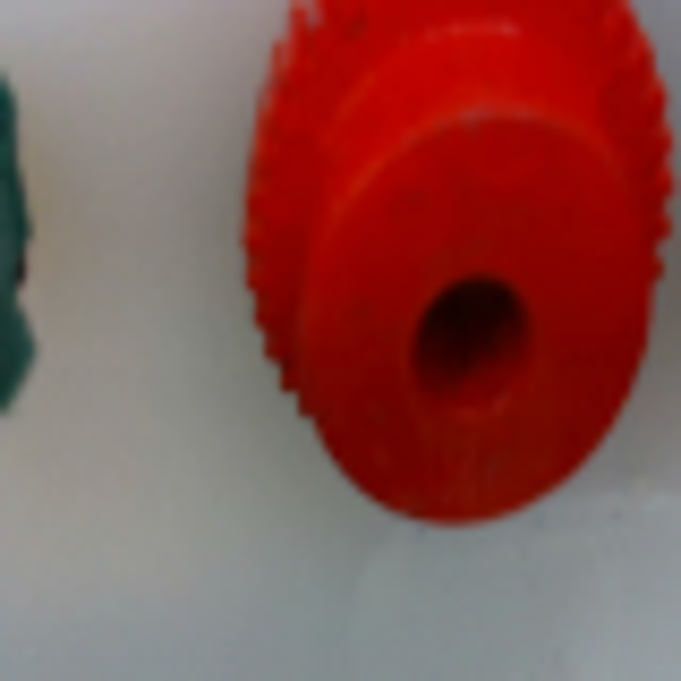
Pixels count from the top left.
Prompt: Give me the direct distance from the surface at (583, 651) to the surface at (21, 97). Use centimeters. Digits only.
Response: 41.8

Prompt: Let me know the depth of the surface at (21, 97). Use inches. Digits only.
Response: 10.2

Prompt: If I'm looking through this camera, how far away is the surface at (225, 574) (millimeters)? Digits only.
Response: 335

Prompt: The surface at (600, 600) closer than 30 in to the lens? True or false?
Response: True.

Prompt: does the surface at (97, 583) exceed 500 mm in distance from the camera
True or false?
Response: False.

